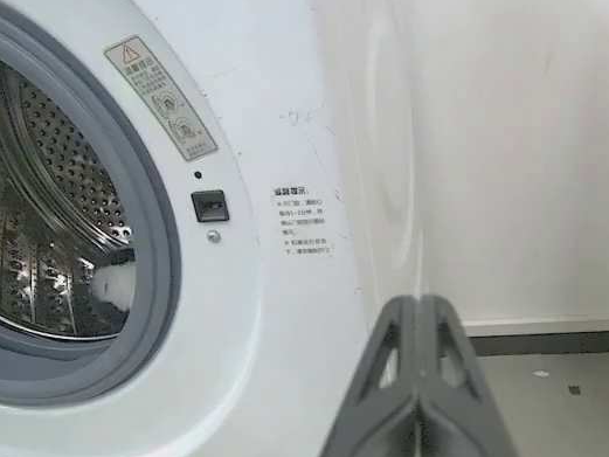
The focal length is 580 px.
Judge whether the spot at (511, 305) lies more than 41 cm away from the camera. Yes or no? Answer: yes
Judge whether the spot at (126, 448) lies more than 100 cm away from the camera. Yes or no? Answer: no
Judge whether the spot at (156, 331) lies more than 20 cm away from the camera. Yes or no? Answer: yes
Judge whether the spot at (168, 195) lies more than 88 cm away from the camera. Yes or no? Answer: no
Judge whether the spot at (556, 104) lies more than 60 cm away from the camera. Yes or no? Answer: yes
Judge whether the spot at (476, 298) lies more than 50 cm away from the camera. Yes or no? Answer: yes
